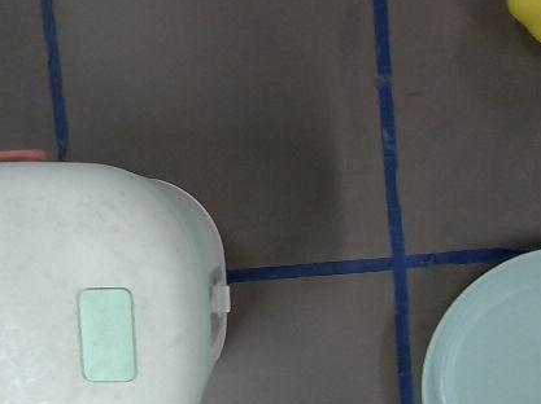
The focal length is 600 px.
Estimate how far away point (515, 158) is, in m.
0.431
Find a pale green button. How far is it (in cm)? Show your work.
Location: (107, 323)
Opposite edges: (104, 289), (109, 381)
Size in the image = sqrt((109 - 104)**2 + (381 - 289)**2) = 92 px
Real size ~ 4.4 cm
Distance from the camera = focal length * real size / size in the image = 600 * 4.4 / 92 = 28.7 cm
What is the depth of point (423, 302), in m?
0.452
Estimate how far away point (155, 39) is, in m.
0.446
